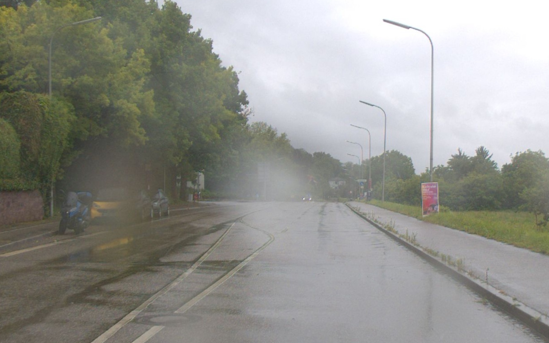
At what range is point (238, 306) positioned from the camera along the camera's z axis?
31.3ft

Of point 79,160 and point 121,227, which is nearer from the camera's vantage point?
point 121,227

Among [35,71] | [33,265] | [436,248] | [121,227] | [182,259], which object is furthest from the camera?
[35,71]

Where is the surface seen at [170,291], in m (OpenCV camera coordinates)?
(-1.53, 1.71, 10.97)

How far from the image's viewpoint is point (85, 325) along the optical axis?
8.18m

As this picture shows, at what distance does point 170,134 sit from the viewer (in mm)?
44812

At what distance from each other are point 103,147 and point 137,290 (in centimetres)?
4044

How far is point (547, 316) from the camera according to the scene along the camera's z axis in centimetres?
813

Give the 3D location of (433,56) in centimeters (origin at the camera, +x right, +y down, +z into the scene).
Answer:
(748, -518, 3386)

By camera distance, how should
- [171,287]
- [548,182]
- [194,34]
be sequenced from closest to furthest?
[171,287] → [548,182] → [194,34]

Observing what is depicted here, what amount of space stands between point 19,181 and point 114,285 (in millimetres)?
18849

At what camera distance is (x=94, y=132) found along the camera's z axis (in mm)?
48056

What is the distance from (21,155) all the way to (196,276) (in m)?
18.5

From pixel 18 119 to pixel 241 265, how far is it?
695 inches

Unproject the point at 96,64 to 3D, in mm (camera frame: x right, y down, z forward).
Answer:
(-8889, -5113, 37507)

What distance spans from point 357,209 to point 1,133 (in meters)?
31.1

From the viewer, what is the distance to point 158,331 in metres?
7.85

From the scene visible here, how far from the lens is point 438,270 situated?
13.7 meters

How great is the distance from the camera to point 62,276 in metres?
12.8

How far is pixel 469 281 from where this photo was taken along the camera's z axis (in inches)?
474

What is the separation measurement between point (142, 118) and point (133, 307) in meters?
33.5

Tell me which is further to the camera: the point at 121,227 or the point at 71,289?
the point at 121,227

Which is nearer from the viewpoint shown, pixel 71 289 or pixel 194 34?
pixel 71 289
